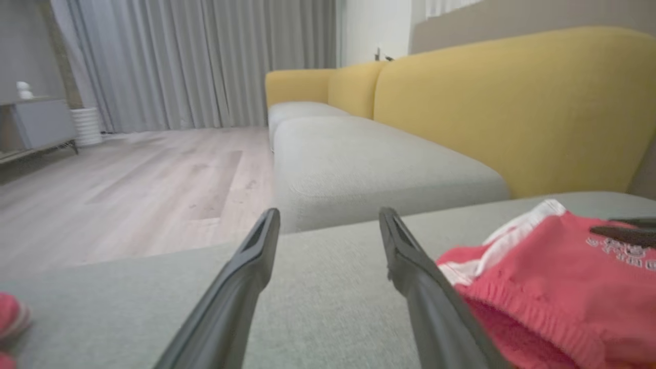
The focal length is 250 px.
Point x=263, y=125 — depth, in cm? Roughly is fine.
Close to 327 cm.
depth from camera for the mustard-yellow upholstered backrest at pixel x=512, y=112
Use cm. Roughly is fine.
It's roughly 64 cm from the lens.
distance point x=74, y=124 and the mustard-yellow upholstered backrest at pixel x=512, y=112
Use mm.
Estimated: 3068 mm.
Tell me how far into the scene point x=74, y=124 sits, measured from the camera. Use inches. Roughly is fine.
Roughly 82 in from the viewpoint.
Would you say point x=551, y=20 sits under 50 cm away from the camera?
No
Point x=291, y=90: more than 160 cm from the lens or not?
Yes
